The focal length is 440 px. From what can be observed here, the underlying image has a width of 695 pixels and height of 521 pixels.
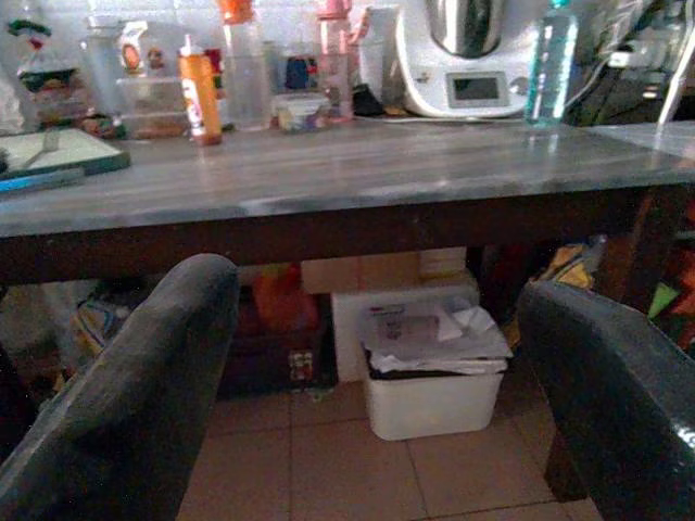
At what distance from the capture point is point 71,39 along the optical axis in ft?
3.095

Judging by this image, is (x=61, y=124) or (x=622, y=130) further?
(x=61, y=124)

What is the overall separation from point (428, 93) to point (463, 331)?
522 millimetres

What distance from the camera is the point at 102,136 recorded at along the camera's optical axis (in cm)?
89.8

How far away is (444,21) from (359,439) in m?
0.966

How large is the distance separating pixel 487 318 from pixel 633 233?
0.452 meters

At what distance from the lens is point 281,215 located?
0.507 meters

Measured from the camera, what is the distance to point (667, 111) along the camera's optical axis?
2.886 feet

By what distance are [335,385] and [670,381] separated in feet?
4.007

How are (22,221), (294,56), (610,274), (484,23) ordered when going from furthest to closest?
(294,56) → (484,23) → (610,274) → (22,221)

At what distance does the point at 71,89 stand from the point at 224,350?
108.6 centimetres

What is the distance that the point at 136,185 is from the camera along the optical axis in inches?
23.31

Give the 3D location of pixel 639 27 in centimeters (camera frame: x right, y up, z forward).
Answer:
(63.0, 51.2, 95.9)

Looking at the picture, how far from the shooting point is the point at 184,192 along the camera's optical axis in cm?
54.9

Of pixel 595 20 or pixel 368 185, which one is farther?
pixel 595 20

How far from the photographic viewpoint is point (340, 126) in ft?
2.995

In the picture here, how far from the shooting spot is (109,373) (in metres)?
0.061

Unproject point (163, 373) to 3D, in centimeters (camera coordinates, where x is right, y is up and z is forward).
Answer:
(-2.8, -1.7, 6.4)

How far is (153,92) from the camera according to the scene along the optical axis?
871 millimetres

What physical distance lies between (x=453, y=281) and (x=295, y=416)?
0.543m

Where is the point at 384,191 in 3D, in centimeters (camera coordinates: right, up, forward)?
(3.8, 8.0, 51.1)

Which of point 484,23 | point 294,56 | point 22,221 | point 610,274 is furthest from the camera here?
point 294,56

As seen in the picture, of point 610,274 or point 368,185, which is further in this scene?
point 610,274
